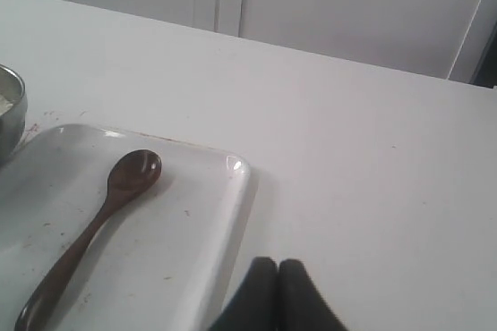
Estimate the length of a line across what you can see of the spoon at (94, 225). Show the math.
Actual size ≈ 17.3 cm
Edges: (14, 330), (151, 152)
Size in pixels = √((151 − 14)² + (330 − 152)²) = 225 px
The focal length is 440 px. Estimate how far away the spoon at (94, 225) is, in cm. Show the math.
Distance = focal length × actual size ÷ size in pixels = 440 × 17.3 ÷ 225 = 33.8 cm
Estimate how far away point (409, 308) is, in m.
0.322
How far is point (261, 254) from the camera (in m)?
0.345
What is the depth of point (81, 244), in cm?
31.5
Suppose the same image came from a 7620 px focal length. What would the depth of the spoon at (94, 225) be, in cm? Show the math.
Distance = focal length × actual size ÷ size in pixels = 7620 × 17.3 ÷ 225 = 585.9 cm
